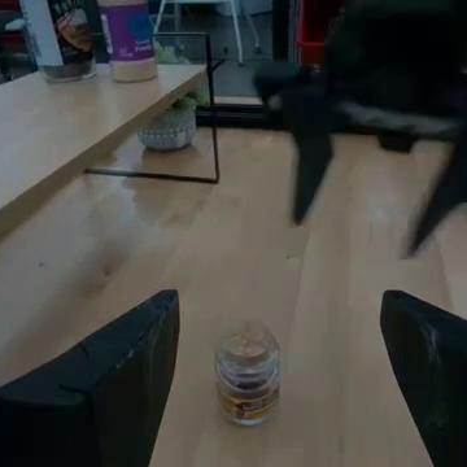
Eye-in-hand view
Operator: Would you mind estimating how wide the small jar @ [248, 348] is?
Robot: 3.8 cm
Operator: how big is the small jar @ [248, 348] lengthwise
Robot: 6.5 cm
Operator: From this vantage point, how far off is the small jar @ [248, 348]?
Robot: 24.2 cm
